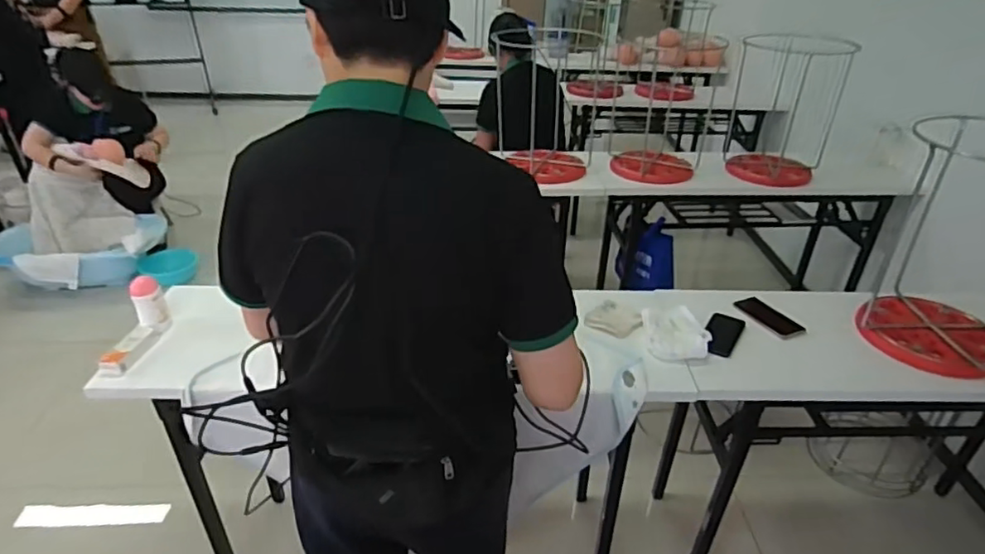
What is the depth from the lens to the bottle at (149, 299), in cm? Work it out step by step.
Edges: (140, 275), (158, 330)
Real size across the line of sight ≈ 12.6 cm
Apparent size = √((158 − 140)² + (330 − 275)²) = 58 px
Focal length ≈ 610 px
Distance from the camera = focal length × real size ÷ apparent size = 610 × 12.6 ÷ 58 = 132.5 cm
